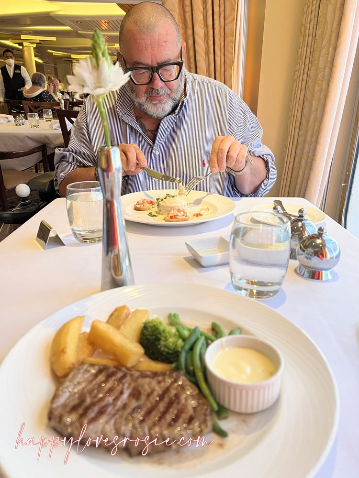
Input: Determine whether the grilled steak @ (128, 407) is narrower than 10 cm.
(a) No
(b) Yes
Output: b
Input: Kindly provide the distance between the plate of food @ (174, 207) and the silver vase @ (113, 222).
(a) 72.8 cm
(b) 102.2 cm
(c) 51.9 cm
(d) 36.9 cm
Output: d
Input: The length of the grilled steak @ (128, 407) is what?
(a) 29.5 cm
(b) 14.9 cm
Output: b
Input: I want to know how far the plate of food @ (174, 207) is from the camera.
(a) 19.8 cm
(b) 93.7 cm
(c) 43.0 cm
(d) 9.1 cm
Output: b
